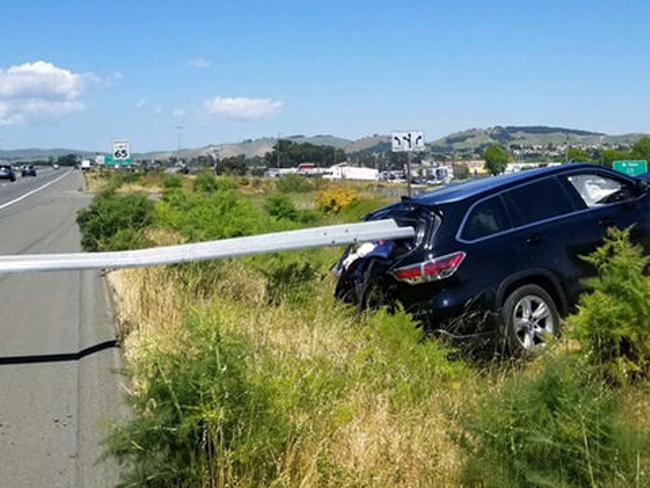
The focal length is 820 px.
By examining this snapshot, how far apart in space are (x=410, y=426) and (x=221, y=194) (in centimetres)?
821

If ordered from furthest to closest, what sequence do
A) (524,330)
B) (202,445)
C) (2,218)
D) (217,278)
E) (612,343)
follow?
(2,218) → (217,278) → (524,330) → (612,343) → (202,445)

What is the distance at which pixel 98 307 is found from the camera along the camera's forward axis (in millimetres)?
10555

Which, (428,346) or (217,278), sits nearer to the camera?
(428,346)

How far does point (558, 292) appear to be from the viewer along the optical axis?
7.53 metres

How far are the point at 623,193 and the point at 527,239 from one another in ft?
5.99

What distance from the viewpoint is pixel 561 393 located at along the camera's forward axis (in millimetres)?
3973

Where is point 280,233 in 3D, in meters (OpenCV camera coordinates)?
(-0.46, -0.11, 8.63)

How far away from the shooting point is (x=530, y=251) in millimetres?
7469

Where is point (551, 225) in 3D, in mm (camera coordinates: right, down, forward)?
(2142, -173, 7760)

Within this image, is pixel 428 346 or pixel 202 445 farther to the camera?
pixel 428 346

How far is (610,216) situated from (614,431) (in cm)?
481

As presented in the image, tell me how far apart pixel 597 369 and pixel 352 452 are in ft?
5.86

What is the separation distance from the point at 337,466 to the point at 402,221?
3757mm

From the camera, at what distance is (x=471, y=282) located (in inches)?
277

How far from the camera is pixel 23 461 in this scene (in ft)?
17.1

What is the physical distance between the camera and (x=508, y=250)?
733cm

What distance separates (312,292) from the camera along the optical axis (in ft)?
30.0

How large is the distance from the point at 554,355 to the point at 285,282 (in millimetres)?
4631

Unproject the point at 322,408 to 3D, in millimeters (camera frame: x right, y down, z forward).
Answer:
(-12, 966, 4836)

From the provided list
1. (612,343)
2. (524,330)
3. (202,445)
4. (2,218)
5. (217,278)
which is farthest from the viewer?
(2,218)

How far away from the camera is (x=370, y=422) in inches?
197

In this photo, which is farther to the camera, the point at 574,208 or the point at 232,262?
the point at 232,262
